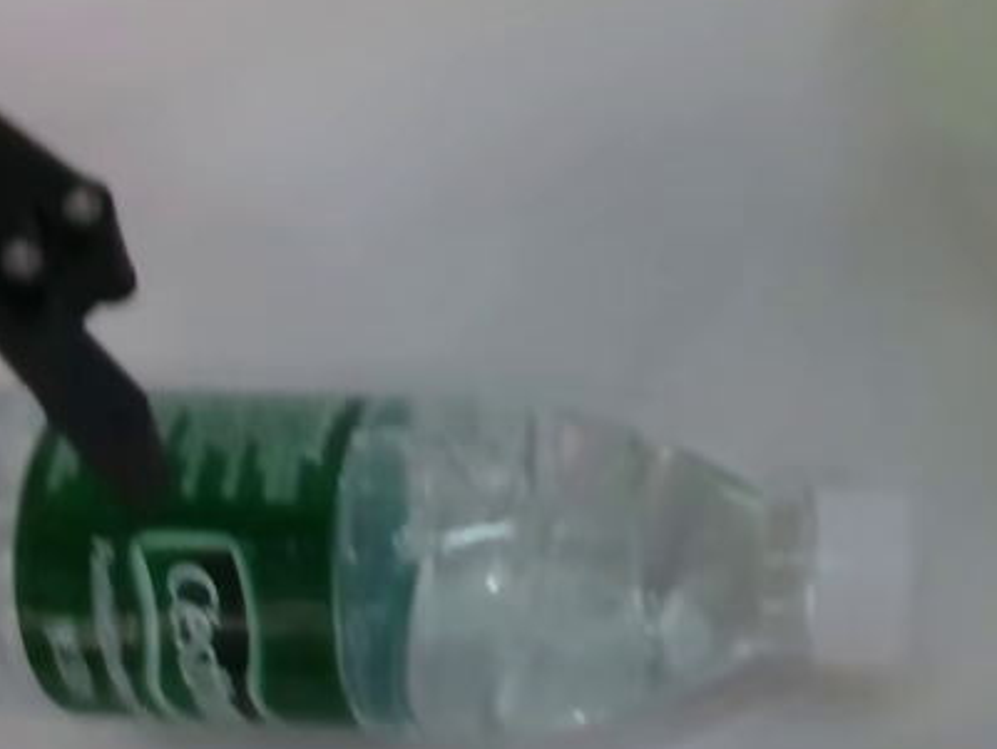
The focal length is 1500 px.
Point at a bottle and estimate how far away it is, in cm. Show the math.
Location: (411, 568)
Edge pixels: (385, 733), (398, 400)
Apparent size = √((398 − 385)² + (733 − 400)²) = 333 px
Physical size ≈ 5.8 cm
Depth = focal length × physical size / apparent size = 1500 × 5.8 / 333 = 26.1 cm
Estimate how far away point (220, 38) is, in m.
0.372
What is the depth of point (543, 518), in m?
0.257
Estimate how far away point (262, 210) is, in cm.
34.8
